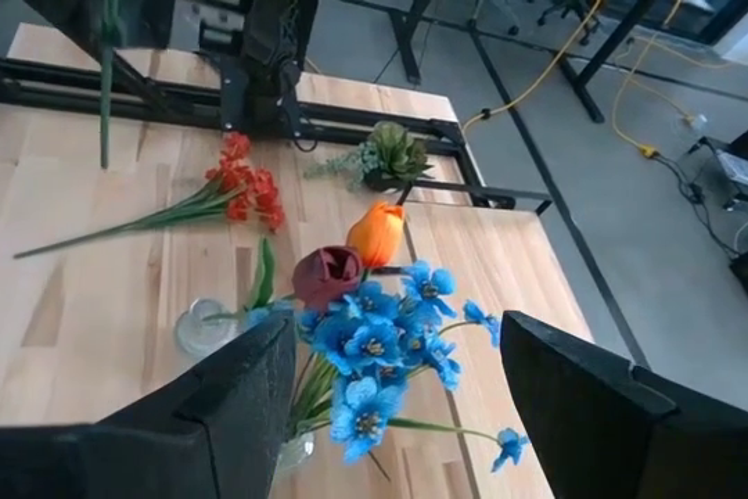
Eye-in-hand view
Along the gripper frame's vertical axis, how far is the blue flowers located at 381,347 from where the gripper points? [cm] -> 7 centimetres down
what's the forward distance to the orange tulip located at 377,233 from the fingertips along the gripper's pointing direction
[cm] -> 17 centimetres
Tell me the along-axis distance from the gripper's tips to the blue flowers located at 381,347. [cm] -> 10 centimetres
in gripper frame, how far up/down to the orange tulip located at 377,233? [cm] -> 3 centimetres down
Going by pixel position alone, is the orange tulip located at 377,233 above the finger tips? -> yes
